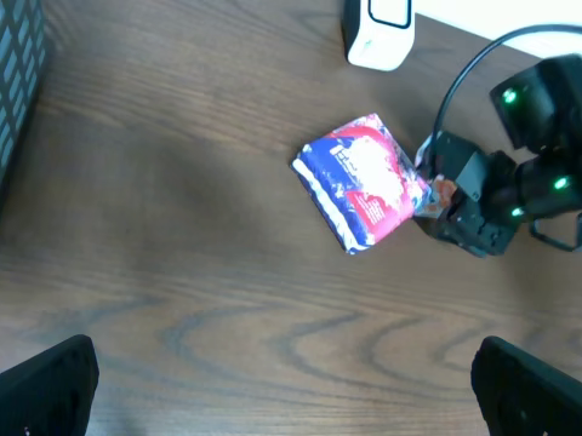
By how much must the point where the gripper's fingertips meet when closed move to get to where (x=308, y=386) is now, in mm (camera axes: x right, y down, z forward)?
(20, 137, 302)

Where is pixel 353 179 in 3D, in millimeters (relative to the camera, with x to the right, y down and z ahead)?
(70, -43, 444)

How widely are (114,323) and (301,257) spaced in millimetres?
201

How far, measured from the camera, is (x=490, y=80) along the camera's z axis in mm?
695

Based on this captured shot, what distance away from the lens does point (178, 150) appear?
433 mm

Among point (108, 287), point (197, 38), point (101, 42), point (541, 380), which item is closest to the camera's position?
point (541, 380)

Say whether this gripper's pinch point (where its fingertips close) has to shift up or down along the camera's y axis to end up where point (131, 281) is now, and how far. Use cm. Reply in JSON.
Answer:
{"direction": "down", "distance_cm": 2.6}

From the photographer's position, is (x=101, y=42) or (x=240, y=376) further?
(x=101, y=42)

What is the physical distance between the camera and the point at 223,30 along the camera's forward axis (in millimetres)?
515

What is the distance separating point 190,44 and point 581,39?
0.71 metres

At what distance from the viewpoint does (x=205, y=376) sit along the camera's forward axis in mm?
365

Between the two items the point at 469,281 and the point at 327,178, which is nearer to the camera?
the point at 327,178

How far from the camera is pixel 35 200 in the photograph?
1.187ft

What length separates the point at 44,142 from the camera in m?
0.38

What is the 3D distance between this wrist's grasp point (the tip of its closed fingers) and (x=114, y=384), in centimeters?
30.4

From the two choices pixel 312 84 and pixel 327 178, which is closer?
pixel 327 178

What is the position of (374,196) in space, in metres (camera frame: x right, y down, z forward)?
(0.093, -0.024, 0.447)

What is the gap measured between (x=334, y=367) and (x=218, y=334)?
0.13 metres

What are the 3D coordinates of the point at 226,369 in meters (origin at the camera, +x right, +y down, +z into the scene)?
(-0.062, 0.145, 0.374)

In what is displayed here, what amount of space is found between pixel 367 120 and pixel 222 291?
0.27 m

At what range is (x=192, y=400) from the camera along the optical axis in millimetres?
354

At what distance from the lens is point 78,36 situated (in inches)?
17.14

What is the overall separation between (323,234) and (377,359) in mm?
151

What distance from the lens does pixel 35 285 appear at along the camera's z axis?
0.34 m

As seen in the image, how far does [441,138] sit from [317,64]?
0.23 meters

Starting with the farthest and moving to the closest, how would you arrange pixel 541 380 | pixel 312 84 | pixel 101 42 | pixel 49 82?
pixel 312 84, pixel 101 42, pixel 49 82, pixel 541 380

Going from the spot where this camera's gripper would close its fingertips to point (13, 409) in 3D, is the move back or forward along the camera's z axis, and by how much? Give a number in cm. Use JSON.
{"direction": "back", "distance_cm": 2.8}
